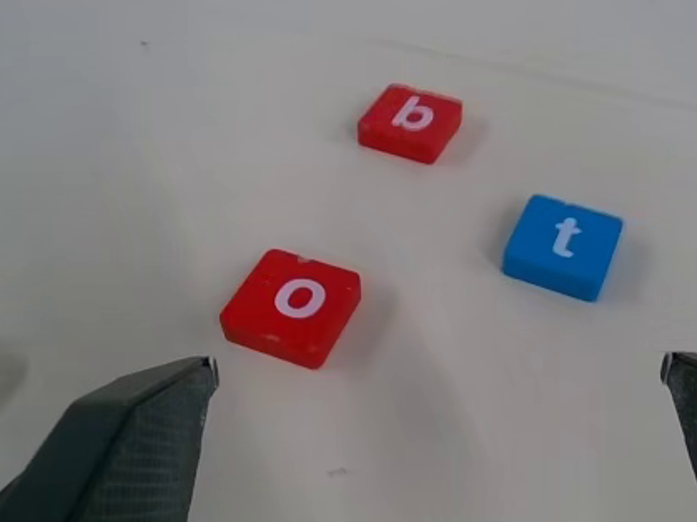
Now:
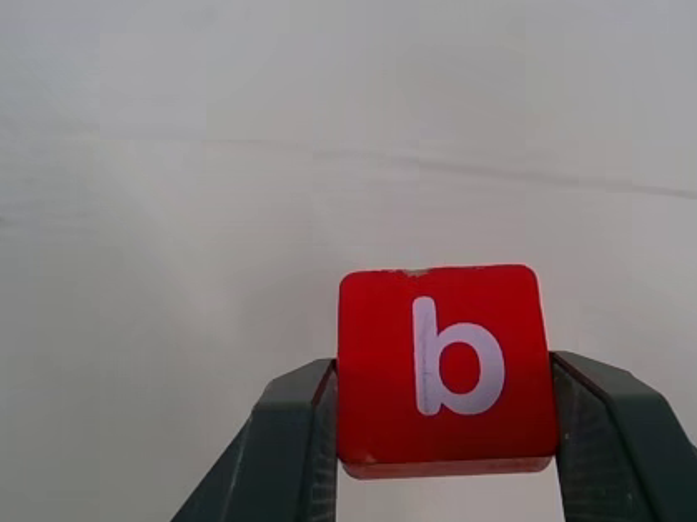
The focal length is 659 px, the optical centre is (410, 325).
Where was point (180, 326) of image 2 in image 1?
[197, 106]
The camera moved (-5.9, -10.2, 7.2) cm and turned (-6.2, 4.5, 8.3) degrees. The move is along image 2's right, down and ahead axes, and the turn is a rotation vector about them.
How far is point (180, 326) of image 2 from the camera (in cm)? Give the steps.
In image 1: (197, 106)
Lens distortion: small
Corrected for the turn = (197, 106) rotated by (6.2, -4.5, -8.3) degrees = (91, 55)
Shift in y = 55 - 326 = -271 px
Pixels from centre = 55 - 325 = -270 px
Depth = (focal length * move down - pixels from centre * move ahead) / shift = (659 * (-10.2) - (-270) * 7.2) / (-271) = (-6721.8 - (-1944)) / (-271) = -4777.8 / (-271) = 17.6 cm
